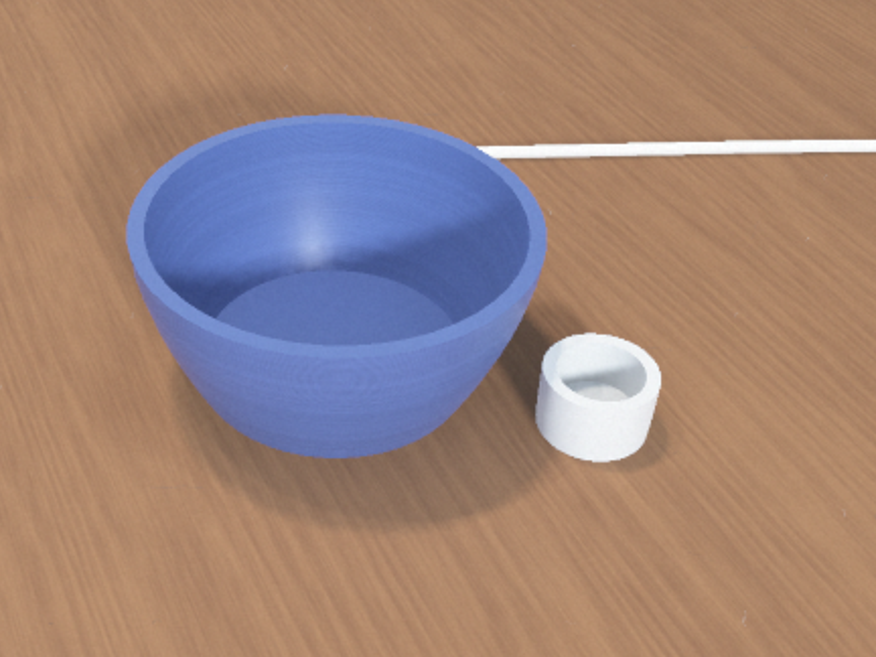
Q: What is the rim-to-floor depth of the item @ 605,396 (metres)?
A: 0.016
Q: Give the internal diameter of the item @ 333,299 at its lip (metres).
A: 0.112
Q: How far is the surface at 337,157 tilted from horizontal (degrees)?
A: 78
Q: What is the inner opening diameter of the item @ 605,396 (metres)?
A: 0.026
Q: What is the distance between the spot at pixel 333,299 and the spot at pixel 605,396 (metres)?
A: 0.095
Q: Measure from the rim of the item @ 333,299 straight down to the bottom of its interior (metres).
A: 0.049
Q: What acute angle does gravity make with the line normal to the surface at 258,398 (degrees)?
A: 73
